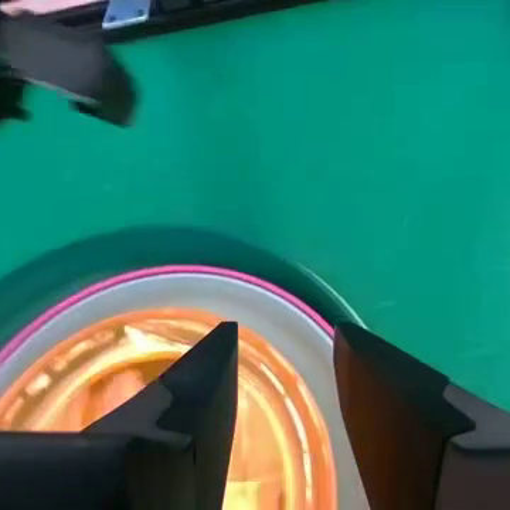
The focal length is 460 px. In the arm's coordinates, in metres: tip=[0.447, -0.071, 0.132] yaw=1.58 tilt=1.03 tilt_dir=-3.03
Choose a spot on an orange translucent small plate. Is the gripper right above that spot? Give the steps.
Orange translucent small plate: at (104, 383)
Where the gripper would land: (309, 455)
Gap right in the picture ≈ -0.092 m
Gap up in the picture ≈ 0.035 m
Picture right, in the arm's axes = (cos(yaw), sin(yaw)) = (cos(1.58), sin(1.58)) = (-0.009, 1.000)
Picture up, in the arm's axes = (-sin(yaw), cos(yaw)) = (-1.000, -0.009)
Move = gap right · picture right + gap up · picture up = -0.092 · (-0.009, 1.000) + 0.035 · (-1.000, -0.009) = (-0.034, -0.092) m
New position = tip + move = (0.447, -0.071) + (-0.034, -0.092) = (0.413, -0.163) m
Length of the move = √((-0.034)² + (-0.092)²) = 0.098 m
Lined up (within 0.02 m)? 0.098 ≥ 0.02, so no
